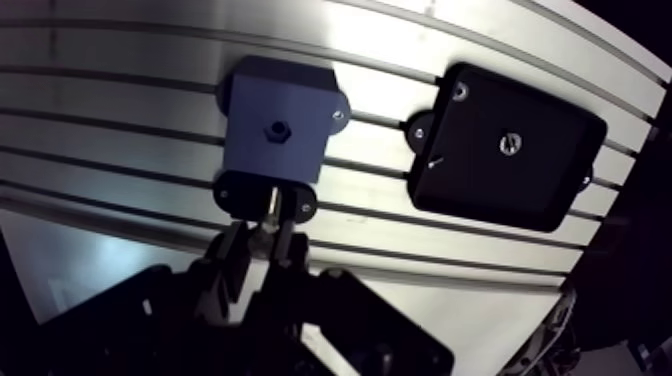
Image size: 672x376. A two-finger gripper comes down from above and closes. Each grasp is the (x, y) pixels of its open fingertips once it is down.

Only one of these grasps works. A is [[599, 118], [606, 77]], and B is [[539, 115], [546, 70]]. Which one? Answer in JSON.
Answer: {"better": "B", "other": "finger_hits_object"}

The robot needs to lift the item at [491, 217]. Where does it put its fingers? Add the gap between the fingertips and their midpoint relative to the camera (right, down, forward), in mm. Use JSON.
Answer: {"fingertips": [[533, 106], [544, 79]], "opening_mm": 30, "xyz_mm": [203, -104, 326]}

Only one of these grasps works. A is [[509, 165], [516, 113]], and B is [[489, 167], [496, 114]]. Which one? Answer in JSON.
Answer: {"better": "A", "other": "slips"}

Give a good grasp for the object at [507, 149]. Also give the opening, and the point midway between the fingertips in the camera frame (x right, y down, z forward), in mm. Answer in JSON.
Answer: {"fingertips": [[493, 157], [523, 125]], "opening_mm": 46, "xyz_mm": [178, -57, 355]}

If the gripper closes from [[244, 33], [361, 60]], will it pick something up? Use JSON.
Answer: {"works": false, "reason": "misses"}

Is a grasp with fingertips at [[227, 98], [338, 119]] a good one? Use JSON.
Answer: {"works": true}

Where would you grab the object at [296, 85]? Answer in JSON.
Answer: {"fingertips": [[225, 107], [337, 126]]}

